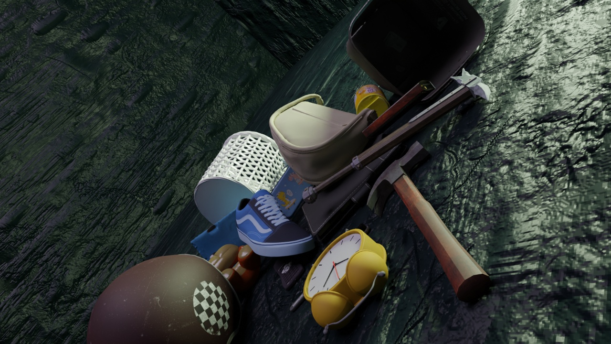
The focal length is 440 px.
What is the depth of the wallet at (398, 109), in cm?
72.0
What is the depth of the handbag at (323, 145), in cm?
85.3
